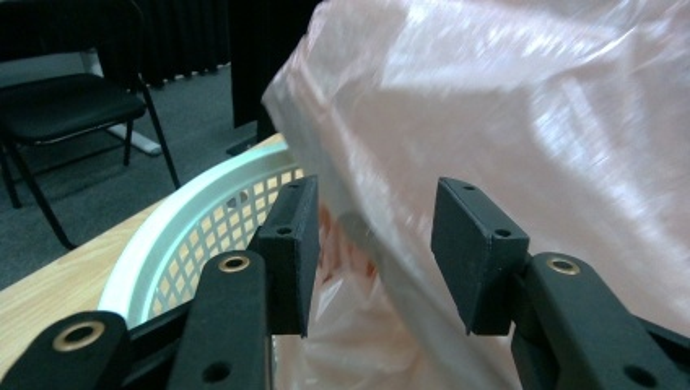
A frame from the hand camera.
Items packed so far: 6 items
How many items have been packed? 6 items
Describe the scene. A black two-fingered gripper is in front of a pale pink, translucent plastic bag and a light green plastic basket. The basket is on a light wooden surface. A black chair stands on a dark grey floor in the background.
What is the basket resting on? The basket is on the light wooden table.
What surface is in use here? It is a light wooden tabletop.
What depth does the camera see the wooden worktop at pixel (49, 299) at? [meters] 0.42
